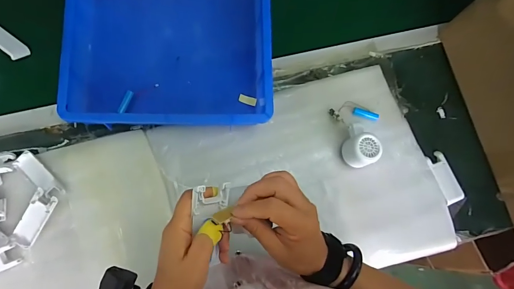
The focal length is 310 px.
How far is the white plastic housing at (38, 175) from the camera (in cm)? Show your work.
Edge pixels: (19, 155), (63, 194)
True size ~ 10.4 cm
Size in the image = sqrt((63 - 19)**2 + (194 - 155)**2) = 59 px
Distance from the camera = focal length * true size / size in the image = 310 * 10.4 / 59 = 54.6 cm
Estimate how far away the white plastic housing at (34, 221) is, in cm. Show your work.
Edge pixels: (53, 196), (23, 248)
True size ~ 10.5 cm
Size in the image = sqrt((53 - 23)**2 + (248 - 196)**2) = 60 px
Distance from the camera = focal length * true size / size in the image = 310 * 10.5 / 60 = 54.2 cm
